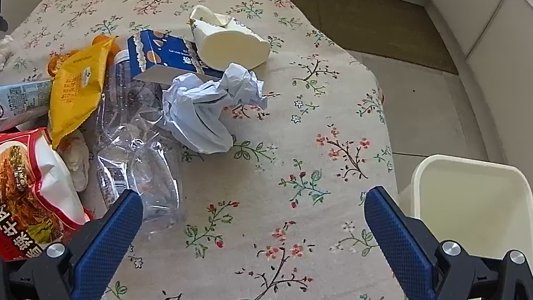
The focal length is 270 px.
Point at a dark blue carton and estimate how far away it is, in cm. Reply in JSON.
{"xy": [156, 55], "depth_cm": 22.3}
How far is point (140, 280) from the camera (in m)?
0.17
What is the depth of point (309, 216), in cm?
20.7
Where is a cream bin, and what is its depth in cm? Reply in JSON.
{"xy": [477, 209], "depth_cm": 29.0}
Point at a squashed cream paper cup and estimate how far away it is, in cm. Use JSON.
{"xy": [228, 39], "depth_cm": 24.4}
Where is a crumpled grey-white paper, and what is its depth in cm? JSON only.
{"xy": [209, 106], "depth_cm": 19.6}
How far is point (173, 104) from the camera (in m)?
0.19
